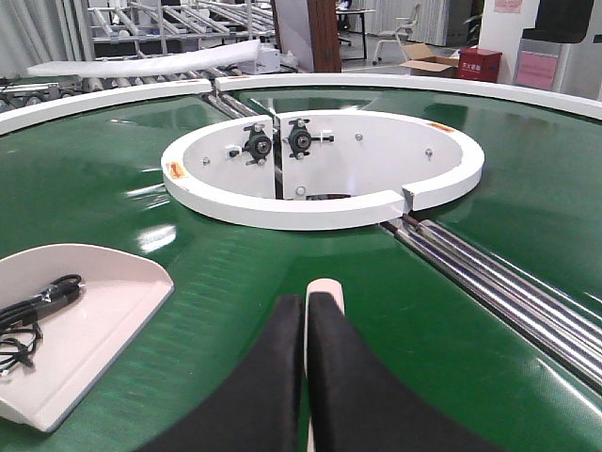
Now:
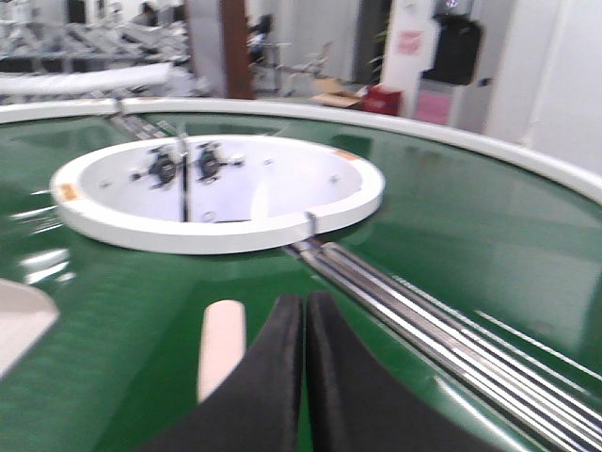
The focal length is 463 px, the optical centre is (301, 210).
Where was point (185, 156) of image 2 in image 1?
[278, 132]
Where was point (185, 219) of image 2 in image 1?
[281, 195]
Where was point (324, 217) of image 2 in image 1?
[421, 193]
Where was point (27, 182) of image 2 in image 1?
[138, 160]
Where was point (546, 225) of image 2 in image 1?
out of view
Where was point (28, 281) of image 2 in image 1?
[146, 253]
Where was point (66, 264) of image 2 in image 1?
[177, 238]
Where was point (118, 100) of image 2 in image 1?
[212, 79]
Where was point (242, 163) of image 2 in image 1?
[333, 138]
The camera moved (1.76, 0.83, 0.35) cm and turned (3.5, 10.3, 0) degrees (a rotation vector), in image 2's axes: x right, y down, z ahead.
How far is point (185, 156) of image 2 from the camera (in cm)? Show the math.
Same point in image 1: (278, 132)
Lens distortion: small
Corrected for the turn = (278, 132) rotated by (-3.5, -10.3, 0) degrees = (193, 159)
Disparity in x = 193 - 185 = 8 px, too small to triangulate
Estimated depth ~ 114.2 cm
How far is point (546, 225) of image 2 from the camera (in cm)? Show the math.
Same point in image 1: out of view, so can't triangulate
Estimated depth ~ 89.3 cm
